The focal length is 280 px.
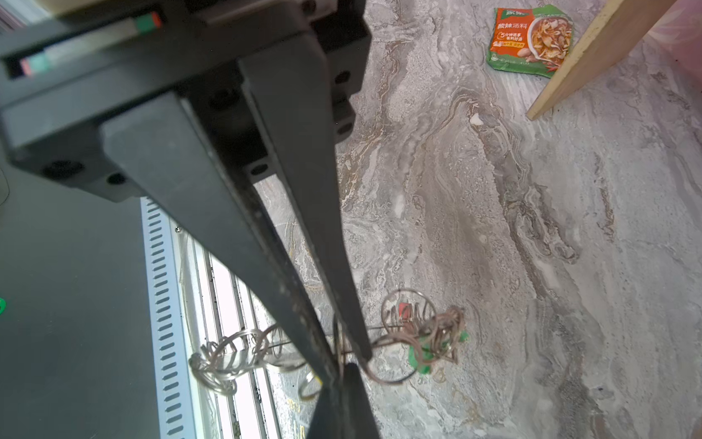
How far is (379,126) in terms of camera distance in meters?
0.44

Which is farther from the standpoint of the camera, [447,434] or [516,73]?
[516,73]

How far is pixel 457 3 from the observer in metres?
0.53

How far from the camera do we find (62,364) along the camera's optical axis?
0.34 meters

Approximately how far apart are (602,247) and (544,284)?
8.9 centimetres

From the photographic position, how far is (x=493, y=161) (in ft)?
1.35

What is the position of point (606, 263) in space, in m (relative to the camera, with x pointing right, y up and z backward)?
(0.312, -0.051, -0.356)

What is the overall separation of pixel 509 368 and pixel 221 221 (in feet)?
1.20

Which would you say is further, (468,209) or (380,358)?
(468,209)

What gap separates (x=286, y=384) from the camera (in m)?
0.33

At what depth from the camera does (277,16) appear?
0.216 ft

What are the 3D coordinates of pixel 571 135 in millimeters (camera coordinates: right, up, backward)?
(318, 114, -419)

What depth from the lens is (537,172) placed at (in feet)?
1.32

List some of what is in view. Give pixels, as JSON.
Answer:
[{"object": "green tag", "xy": [419, 356]}, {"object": "red tag", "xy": [404, 312]}]

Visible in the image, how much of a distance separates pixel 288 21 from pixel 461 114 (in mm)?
432

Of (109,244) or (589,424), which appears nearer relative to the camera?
(589,424)

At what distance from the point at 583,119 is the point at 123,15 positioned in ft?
1.79

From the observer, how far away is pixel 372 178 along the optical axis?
1.351 feet
